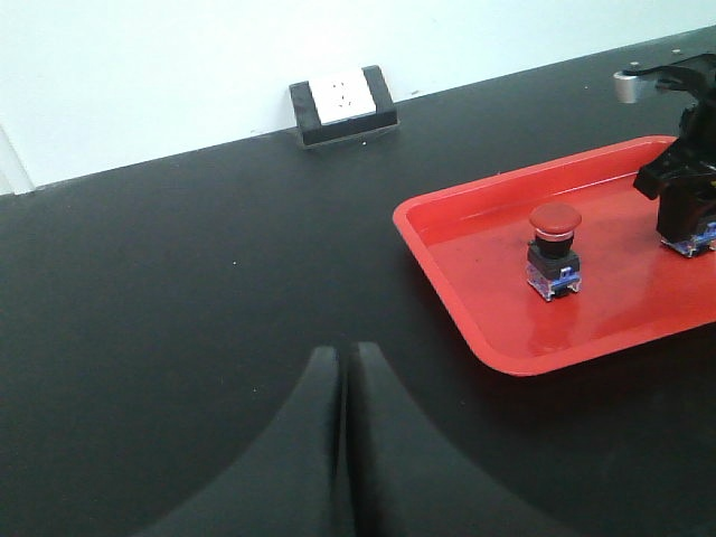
Judging by the image, how wide do you think the socket at (349,103) is?
[A] 3.4 inches
[B] 5.8 inches
B
Is the red tray or is the socket at (349,103) the farther one from the camera?
[A] the red tray
[B] the socket
B
